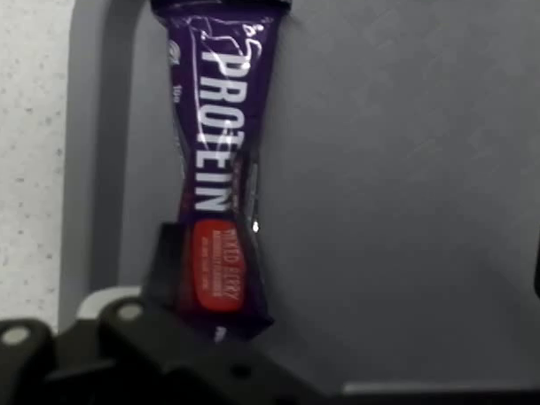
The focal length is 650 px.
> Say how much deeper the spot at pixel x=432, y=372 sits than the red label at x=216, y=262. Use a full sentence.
Seen from the camera, the spot at pixel x=432, y=372 lies further off than the red label at x=216, y=262 by about 4.5 cm.
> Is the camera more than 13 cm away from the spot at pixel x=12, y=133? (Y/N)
Y
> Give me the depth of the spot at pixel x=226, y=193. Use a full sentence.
From the look of it, the spot at pixel x=226, y=193 is 22.9 cm from the camera.
